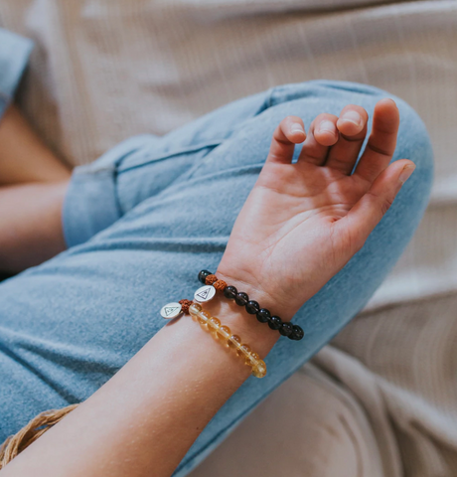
1. I want to know how far the citrine bracelet at 217,332 is from the bracelet at 244,303. Reply in plain English.
Roughly 24 millimeters in a straight line.
2. What is the distance between the camera and the citrine bracelet at 217,332? Reply in plain English.
It's 350 millimeters away.
3. real length of the citrine bracelet at 217,332? Reply in plain English.
It's 69 millimeters long.
